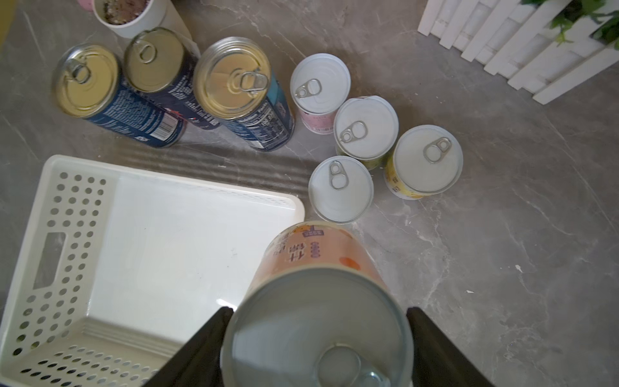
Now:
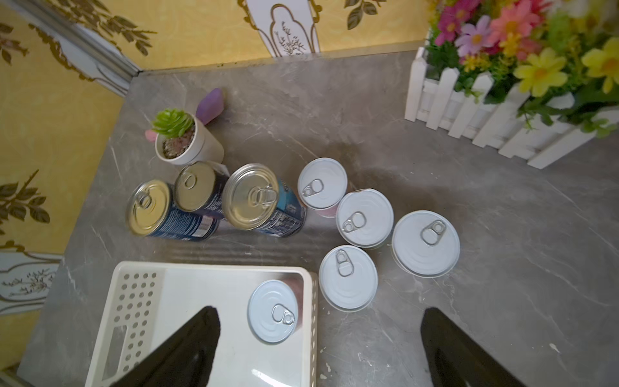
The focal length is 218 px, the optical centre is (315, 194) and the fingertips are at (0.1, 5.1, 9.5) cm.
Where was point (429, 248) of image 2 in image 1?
[430, 165]
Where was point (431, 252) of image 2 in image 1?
[432, 169]
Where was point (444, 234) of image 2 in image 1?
[448, 152]
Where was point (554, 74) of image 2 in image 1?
out of view
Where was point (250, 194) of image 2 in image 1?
[233, 77]
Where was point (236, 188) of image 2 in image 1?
[214, 65]
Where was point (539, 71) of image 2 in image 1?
out of view
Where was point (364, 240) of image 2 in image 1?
[362, 152]
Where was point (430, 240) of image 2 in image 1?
[433, 157]
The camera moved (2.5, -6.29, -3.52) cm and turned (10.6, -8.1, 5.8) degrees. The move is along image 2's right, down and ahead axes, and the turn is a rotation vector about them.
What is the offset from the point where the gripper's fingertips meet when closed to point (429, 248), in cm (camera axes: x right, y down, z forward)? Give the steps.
Same point in image 1: (430, 165)
Lens distortion: small, but non-square pixels can throw off triangulation
Depth by eye: about 26.6 cm
Right of the camera: about 13.9 cm
Down from the camera: about 6.1 cm
From the fingertips = (right, down, depth) - fingertips = (13.9, 6.1, 26.6) - (0.1, 5.1, 9.5) = (13.8, 1.0, 17.1) cm
If I closed now, would that point be between the fingertips? no
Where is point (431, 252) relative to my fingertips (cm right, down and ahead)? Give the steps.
Same point in image 1: (432, 169)
Lens distortion: small, but non-square pixels can throw off triangulation
Depth by eye: about 26.4 cm
Right of the camera: about 14.0 cm
Down from the camera: about 6.5 cm
From the fingertips = (right, down, depth) - fingertips = (14.0, 6.5, 26.4) - (0.1, 5.1, 9.5) = (13.9, 1.4, 16.9) cm
If I closed now, would that point be between the fingertips? no
